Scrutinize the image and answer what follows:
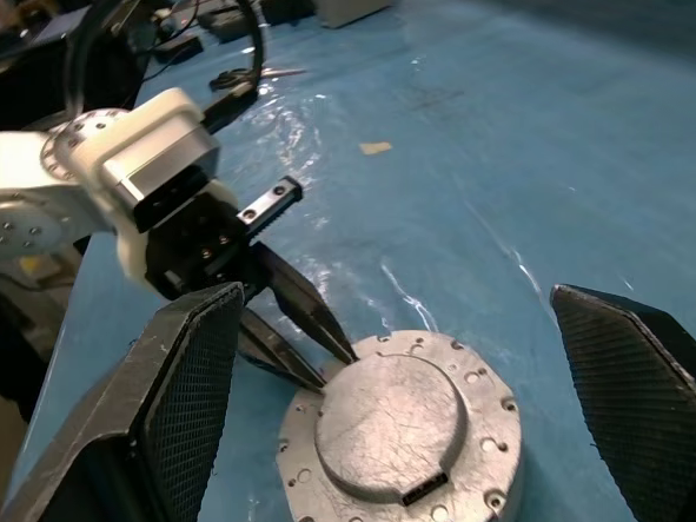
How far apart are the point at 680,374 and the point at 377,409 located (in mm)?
126

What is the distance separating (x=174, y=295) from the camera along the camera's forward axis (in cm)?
21.3

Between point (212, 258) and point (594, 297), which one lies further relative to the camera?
point (212, 258)

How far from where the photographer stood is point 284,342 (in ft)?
0.660

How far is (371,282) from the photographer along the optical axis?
0.954 feet

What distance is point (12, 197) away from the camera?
0.220 meters

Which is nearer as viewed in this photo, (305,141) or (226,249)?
(226,249)

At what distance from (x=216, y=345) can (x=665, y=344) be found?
73mm

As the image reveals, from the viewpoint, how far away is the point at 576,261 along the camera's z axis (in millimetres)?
260

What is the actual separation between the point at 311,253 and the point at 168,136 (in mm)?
171

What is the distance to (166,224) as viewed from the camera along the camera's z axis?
0.670ft

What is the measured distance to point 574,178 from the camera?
0.315 m

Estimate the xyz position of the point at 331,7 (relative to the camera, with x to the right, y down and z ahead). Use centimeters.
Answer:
(-2.7, -42.1, 76.3)

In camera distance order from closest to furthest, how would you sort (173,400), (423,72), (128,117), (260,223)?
(173,400)
(128,117)
(260,223)
(423,72)

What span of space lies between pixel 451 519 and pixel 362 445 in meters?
0.038

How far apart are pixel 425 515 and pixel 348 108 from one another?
0.432 metres

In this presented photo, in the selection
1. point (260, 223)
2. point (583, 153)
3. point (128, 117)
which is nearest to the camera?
point (128, 117)

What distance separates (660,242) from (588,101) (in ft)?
0.593

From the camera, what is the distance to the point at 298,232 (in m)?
0.353

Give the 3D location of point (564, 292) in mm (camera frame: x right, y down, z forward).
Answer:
(45, 7, 97)

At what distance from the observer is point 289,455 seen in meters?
0.182

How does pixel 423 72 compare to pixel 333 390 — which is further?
pixel 423 72

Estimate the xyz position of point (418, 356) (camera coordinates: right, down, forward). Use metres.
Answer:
(0.030, 0.041, 0.198)
